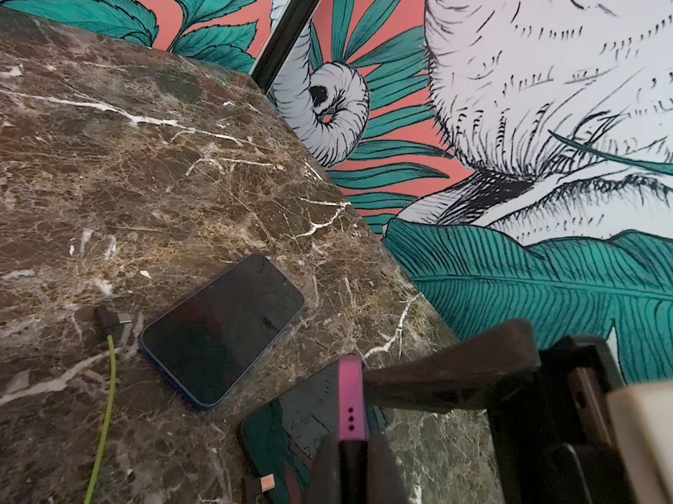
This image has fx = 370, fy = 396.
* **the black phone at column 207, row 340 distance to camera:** 0.278 metres
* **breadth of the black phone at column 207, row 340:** 0.070 metres
